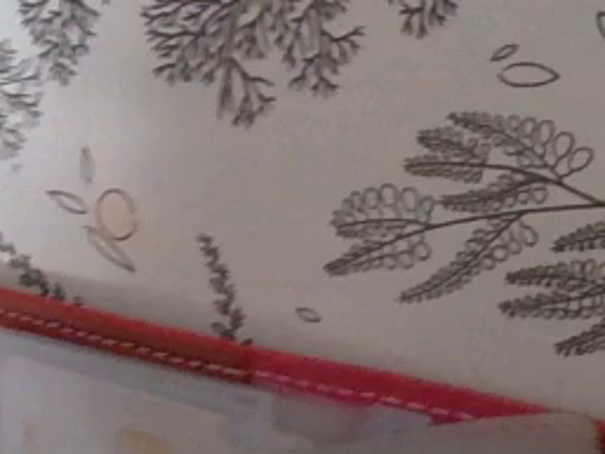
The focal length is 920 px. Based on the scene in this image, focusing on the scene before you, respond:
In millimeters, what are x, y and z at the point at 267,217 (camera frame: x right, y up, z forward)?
(-4, 1, 116)

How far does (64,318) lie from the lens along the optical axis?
13.5 cm

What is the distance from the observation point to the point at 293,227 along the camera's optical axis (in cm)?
11.4

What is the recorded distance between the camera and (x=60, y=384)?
5.28 inches

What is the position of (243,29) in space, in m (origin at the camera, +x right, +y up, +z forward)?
(-0.007, 0.024, 0.115)

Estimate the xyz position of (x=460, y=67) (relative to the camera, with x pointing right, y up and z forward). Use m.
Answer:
(0.017, 0.017, 0.100)

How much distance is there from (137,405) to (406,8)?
6.4cm

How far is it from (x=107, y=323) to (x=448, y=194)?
5.6 centimetres

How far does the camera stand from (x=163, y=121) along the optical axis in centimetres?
12.3

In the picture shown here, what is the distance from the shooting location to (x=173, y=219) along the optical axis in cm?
12.4

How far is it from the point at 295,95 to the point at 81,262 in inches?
1.75

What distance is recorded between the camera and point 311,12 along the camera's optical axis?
0.109m

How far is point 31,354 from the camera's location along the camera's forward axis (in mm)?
137

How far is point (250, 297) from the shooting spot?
0.119 meters

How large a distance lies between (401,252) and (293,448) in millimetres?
27

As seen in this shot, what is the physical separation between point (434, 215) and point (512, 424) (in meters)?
0.024

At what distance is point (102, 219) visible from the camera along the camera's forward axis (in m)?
0.132
